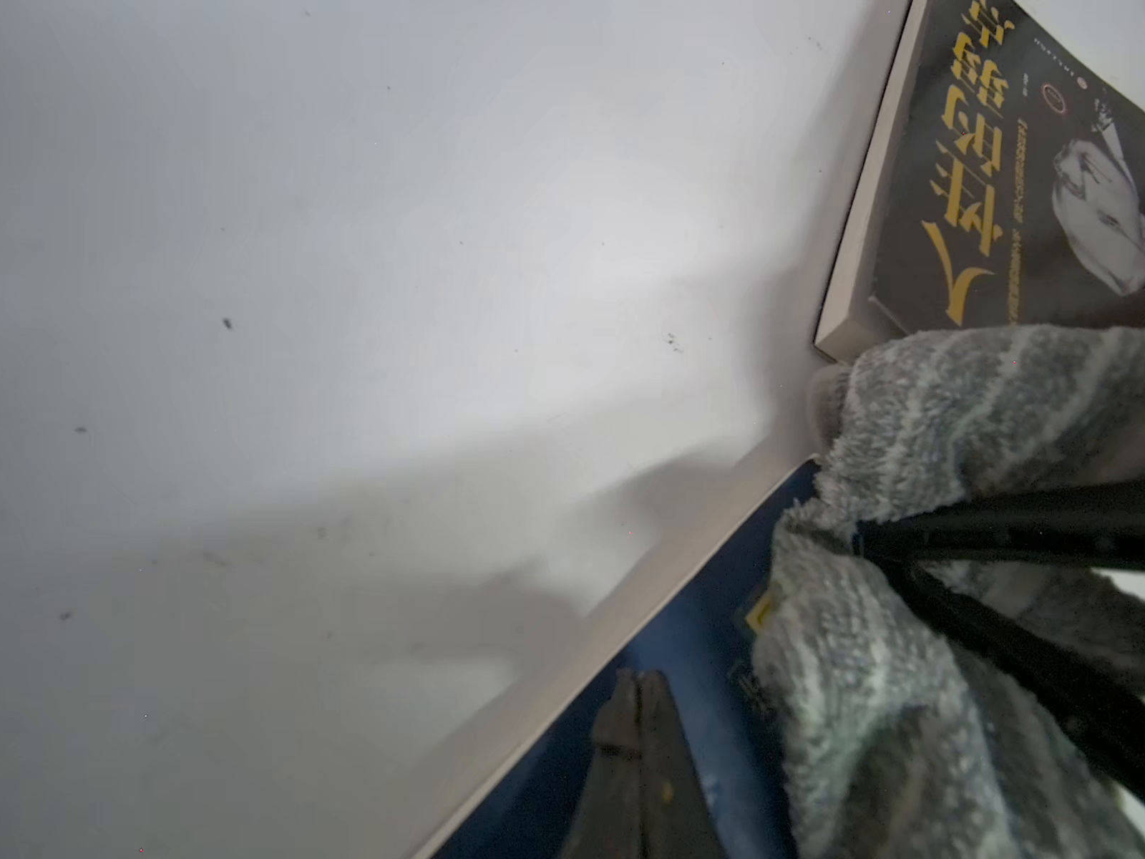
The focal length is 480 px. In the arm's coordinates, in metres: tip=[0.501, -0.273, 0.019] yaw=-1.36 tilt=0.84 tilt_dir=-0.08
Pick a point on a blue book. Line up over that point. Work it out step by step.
Blue book: pixel (701, 595)
Spot straight below the gripper: (621, 684)
Gap right in the image ≈ 0.018 m
Gap up in the image ≈ 0.018 m
Image right, in the arm's axes = (cos(yaw), sin(yaw)) = (cos(-1.36), sin(-1.36)) = (0.209, -0.978)
Image up, in the arm's axes = (-sin(yaw), cos(yaw)) = (0.978, 0.209)
Move = gap right × image right + gap up × image up = 0.018 × (0.209, -0.978) + 0.018 × (0.978, 0.209) = (0.021, -0.014) m
New position = tip + move = (0.501, -0.273) + (0.021, -0.014) = (0.522, -0.287) m
Length of the move = √(0.021² + (-0.014)²) = 0.025 m
Already lined up (within 0.02 m)? 0.025 ≥ 0.02, so no
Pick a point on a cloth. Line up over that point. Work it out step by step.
Cloth: pixel (954, 416)
Spot straight below the gripper: (621, 684)
Gap right in the image ≈ 0.057 m
Gap up in the image ≈ 0.049 m
Image right, in the arm's axes = (cos(yaw), sin(yaw)) = (cos(-1.36), sin(-1.36)) = (0.209, -0.978)
Image up, in the arm's axes = (-sin(yaw), cos(yaw)) = (0.978, 0.209)
Move = gap right × image right + gap up × image up = 0.057 × (0.209, -0.978) + 0.049 × (0.978, 0.209) = (0.060, -0.046) m
New position = tip + move = (0.501, -0.273) + (0.060, -0.046) = (0.561, -0.319) m
Length of the move = √(0.060² + (-0.046)²) = 0.076 m
Already lined up (within 0.02 m)? 0.076 ≥ 0.02, so no
